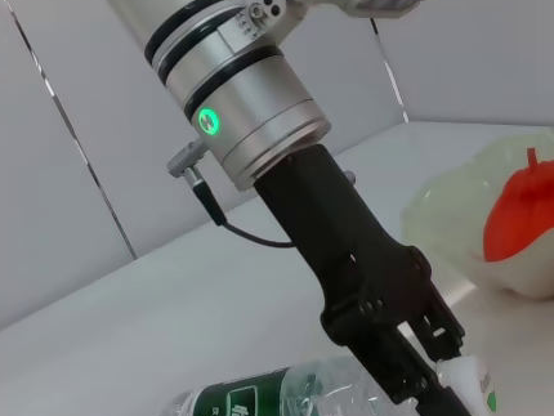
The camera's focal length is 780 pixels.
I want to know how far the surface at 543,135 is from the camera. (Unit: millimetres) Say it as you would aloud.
Six hundred seventeen millimetres.
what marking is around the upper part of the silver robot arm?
black bands
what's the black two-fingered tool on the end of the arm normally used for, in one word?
gripping
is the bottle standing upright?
no, it's lying on its side.
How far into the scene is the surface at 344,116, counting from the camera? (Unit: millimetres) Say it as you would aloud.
One thousand twenty-eight millimetres.
